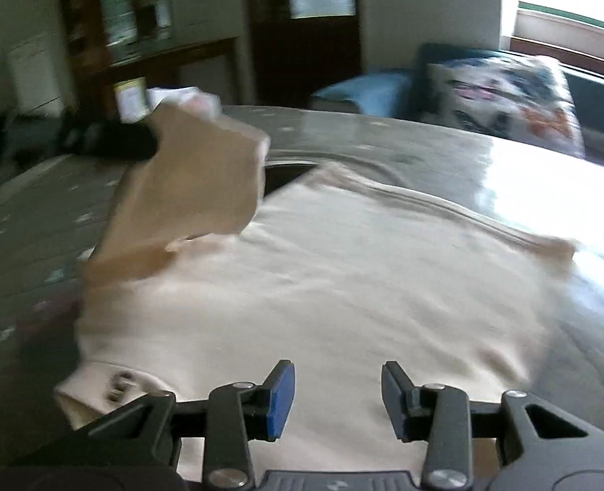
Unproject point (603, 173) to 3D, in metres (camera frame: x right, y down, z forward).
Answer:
(0.436, -0.120, 0.410)

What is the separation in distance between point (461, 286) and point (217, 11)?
2.803 meters

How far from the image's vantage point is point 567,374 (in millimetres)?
178

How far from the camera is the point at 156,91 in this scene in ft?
1.961

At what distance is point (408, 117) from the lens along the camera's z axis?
160.7 centimetres

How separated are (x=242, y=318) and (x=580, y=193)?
41.3 cm

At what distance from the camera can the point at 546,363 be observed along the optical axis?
0.616 feet

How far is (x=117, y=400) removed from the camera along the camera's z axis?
18.5 centimetres

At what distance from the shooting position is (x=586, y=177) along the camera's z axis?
1.298 feet

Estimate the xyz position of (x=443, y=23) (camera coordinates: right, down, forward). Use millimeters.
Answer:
(700, -1184, 1608)

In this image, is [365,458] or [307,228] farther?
[307,228]

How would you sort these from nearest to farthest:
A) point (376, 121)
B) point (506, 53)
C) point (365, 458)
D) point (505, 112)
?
point (365, 458)
point (376, 121)
point (505, 112)
point (506, 53)

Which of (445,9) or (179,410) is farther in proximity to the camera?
(445,9)

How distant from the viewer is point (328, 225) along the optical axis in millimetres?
336

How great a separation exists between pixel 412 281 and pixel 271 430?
191 mm

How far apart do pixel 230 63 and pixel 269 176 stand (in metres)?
2.442

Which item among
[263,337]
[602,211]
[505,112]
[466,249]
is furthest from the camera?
[505,112]

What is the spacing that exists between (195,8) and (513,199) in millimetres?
2902

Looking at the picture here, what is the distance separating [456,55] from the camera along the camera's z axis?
1.563 metres

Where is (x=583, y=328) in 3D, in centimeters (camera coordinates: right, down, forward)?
(19.8, 5.5, 20.4)

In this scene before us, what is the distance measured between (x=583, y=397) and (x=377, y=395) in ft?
0.424

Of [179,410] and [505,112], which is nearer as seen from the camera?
[179,410]

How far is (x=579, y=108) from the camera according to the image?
4.228 feet
